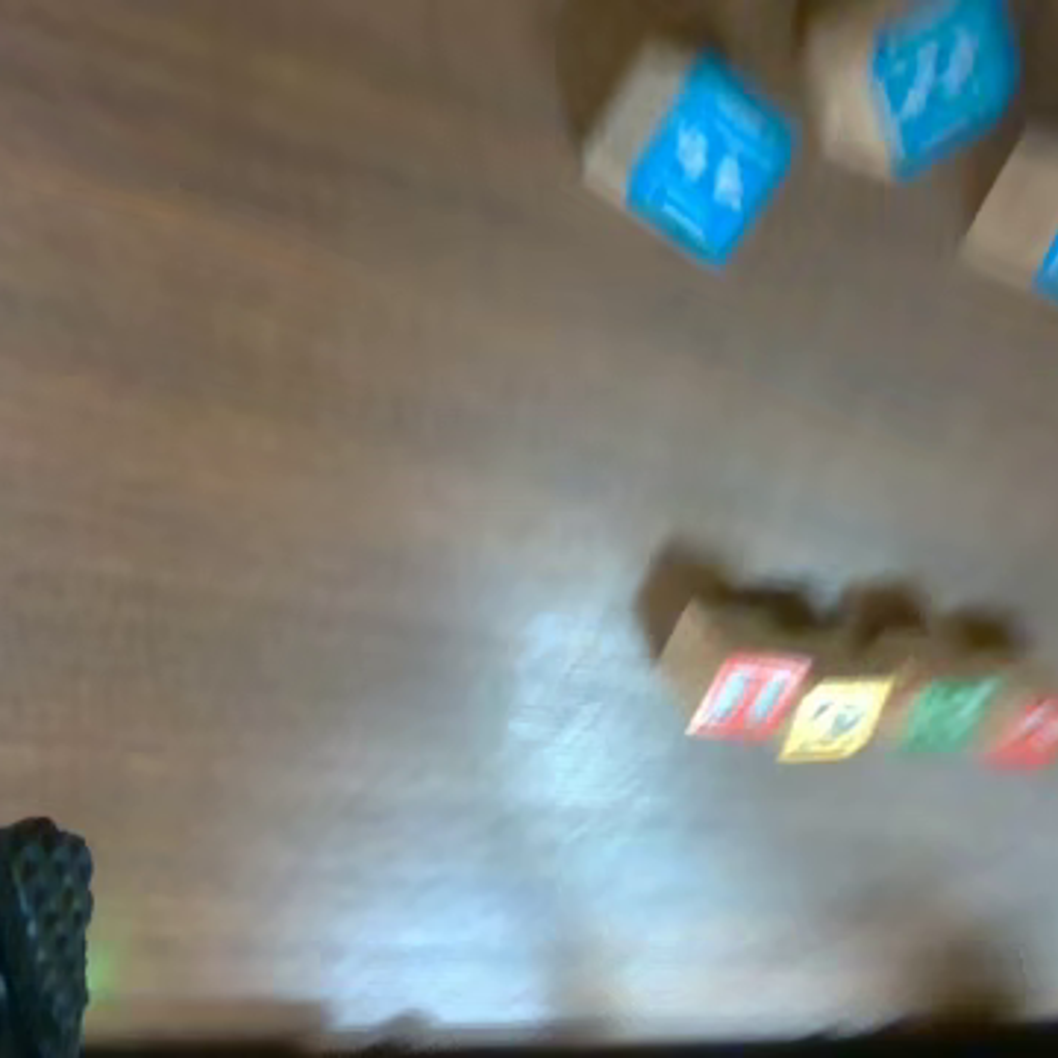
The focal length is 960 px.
<question>Measure the width of the block located at (689, 151) from the image. Measure in meters. Leave out the unit.</question>
<answer>0.043</answer>
